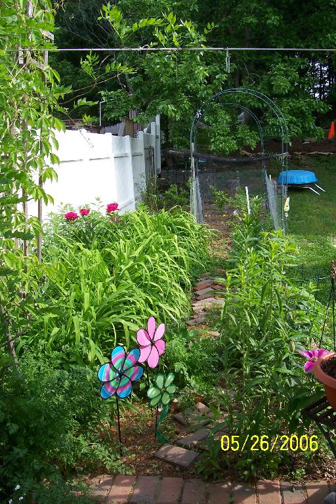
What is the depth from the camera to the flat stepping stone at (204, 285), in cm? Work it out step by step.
Opposite edges: (194, 288), (212, 282)
Actual size parallel to the image plane ≈ 19.5 cm
Size in the image = √((212 - 194)² + (288 - 282)²) = 19 px
Focal length ≈ 520 px
Distance = focal length × actual size / size in the image = 520 × 19.5 / 19 = 533.7 cm
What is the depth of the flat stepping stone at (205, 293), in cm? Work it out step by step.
Opposite edges: (197, 296), (214, 290)
Actual size parallel to the image plane ≈ 18.4 cm
Size in the image = √((214 - 197)² + (296 - 290)²) = 18 px
Distance = focal length × actual size / size in the image = 520 × 18.4 / 18 = 531.6 cm
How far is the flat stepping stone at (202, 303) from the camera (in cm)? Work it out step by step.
Opposite edges: (193, 306), (215, 299)
Actual size parallel to the image plane ≈ 21.7 cm
Size in the image = √((215 - 193)² + (306 - 299)²) = 23 px
Distance = focal length × actual size / size in the image = 520 × 21.7 / 23 = 490.6 cm
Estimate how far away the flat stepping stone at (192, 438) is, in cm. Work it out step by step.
Opposite edges: (177, 445), (208, 430)
Actual size parallel to the image plane ≈ 18.3 cm
Size in the image = √((208 - 177)² + (445 - 430)²) = 34 px
Distance = focal length × actual size / size in the image = 520 × 18.3 / 34 = 279.9 cm
